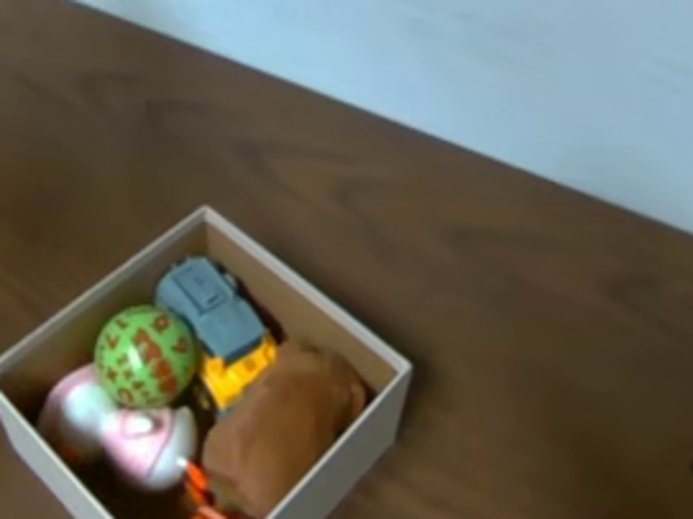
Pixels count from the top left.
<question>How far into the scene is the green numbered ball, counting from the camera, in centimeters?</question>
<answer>52.3</answer>
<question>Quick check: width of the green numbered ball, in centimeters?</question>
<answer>6.4</answer>
